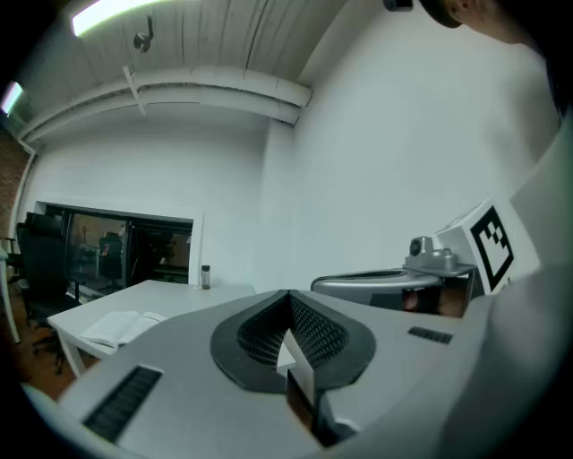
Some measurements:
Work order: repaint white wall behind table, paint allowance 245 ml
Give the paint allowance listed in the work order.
245 ml
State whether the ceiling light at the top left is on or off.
The ceiling light is on.
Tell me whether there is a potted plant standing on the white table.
No, there isn't.
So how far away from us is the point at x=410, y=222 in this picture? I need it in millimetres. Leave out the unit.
327
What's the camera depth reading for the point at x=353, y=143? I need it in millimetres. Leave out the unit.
550
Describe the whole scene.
A wide-angle, wrist-level view shows a room with plain white walls, a large pipe below the ceiling and a bright strip light. A gripper with dark textured pads is in the foreground, with a white table near a dark window on the left. On the right are a silvery device and a white surface bearing a black-and-white square marker.
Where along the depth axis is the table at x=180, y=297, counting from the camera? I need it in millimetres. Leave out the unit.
710
